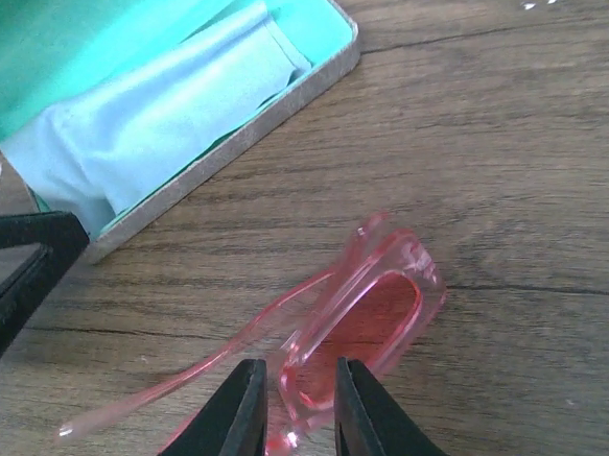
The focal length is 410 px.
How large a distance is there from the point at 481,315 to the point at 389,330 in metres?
0.03

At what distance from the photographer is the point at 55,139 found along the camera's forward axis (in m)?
0.18

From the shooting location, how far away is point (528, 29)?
0.16 metres

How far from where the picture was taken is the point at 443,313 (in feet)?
0.47

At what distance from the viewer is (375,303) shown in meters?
0.15

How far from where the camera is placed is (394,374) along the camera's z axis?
14.3cm

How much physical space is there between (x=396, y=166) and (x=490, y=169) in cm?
3.4

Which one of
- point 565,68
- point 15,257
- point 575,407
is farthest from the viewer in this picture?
point 15,257

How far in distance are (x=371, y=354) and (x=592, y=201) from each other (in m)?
0.09

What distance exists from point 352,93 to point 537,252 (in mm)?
96

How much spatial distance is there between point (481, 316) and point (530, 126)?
0.241 ft

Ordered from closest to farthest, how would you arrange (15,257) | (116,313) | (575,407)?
(575,407), (116,313), (15,257)

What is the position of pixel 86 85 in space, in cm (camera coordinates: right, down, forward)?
(-11.0, -7.2, 20.2)

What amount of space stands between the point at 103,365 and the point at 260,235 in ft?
0.29

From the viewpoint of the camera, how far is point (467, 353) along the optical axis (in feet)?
0.46

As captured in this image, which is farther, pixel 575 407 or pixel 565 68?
pixel 565 68

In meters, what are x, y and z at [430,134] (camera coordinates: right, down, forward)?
(0.050, -0.037, 0.163)

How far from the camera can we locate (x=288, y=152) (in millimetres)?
177

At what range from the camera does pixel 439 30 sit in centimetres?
17.4

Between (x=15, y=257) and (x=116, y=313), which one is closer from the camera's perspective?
(x=116, y=313)

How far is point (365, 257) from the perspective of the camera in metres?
0.15

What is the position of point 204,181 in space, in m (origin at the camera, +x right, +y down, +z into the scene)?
(-0.045, -0.021, 0.182)
